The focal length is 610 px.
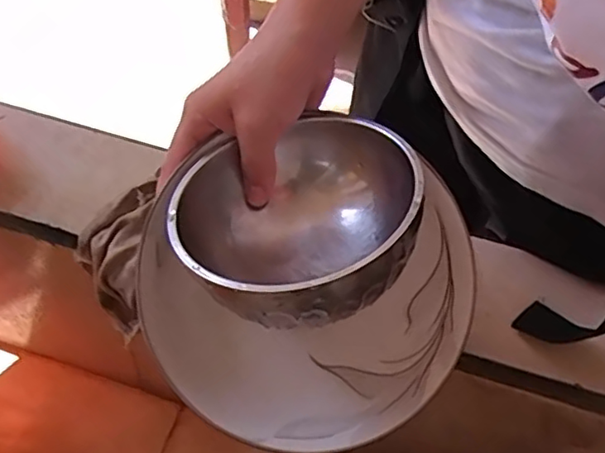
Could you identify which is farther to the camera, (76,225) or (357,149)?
(76,225)

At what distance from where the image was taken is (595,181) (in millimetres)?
372

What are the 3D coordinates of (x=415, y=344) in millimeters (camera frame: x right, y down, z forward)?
(73, 76, 394)

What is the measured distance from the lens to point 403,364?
0.39 m

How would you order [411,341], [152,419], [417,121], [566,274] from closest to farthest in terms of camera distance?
[411,341] → [566,274] → [417,121] → [152,419]

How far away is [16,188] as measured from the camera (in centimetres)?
46.4

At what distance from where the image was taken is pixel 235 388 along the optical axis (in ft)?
1.20

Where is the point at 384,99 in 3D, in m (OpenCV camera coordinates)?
(0.065, -0.101, 0.486)

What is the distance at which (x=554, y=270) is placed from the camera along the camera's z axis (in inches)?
17.34

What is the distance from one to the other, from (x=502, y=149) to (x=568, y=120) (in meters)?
0.05

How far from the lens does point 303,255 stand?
14.05 inches

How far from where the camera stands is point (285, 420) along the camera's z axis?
364mm

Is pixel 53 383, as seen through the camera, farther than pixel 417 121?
Yes

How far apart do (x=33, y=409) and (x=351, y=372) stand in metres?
0.39

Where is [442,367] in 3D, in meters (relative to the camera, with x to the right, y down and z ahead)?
(0.086, 0.087, 0.378)

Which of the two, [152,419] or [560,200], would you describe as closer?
[560,200]

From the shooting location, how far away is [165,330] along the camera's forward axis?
1.171 ft

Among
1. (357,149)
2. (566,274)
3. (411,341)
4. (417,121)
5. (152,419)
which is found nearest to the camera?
(357,149)

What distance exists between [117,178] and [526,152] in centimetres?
30.0

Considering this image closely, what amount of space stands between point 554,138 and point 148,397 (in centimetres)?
47.1

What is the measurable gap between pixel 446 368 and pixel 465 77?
0.593 feet

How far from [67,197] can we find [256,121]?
0.19m

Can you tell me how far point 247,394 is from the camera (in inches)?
14.44
